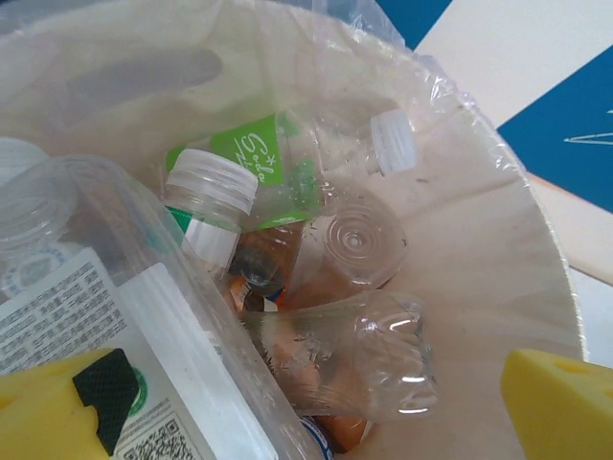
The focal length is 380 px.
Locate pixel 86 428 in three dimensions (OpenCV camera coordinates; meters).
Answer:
(-0.047, 0.043, 0.080)

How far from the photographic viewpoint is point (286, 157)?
0.212 metres

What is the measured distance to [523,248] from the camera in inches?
7.80

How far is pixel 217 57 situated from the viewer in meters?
0.178

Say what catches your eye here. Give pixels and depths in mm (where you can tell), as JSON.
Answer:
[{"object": "clear plastic bag", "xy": [436, 91]}, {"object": "bright green label", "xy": [260, 158], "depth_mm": 205}, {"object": "white printed label", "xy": [97, 317]}, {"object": "ribbed white cap", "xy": [212, 183]}]

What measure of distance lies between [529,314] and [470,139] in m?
0.096

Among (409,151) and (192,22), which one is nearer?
(192,22)

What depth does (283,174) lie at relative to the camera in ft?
0.686

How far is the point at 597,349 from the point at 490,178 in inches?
20.40

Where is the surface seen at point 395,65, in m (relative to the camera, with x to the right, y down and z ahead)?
(0.044, -0.082, 0.187)

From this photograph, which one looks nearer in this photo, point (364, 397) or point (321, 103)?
point (364, 397)

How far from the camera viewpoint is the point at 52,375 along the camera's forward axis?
0.078 m

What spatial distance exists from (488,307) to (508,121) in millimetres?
251

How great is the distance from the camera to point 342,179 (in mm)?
235

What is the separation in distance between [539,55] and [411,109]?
189mm

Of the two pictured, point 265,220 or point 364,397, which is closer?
point 364,397

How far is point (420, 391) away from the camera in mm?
173

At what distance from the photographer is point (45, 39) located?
0.144 metres
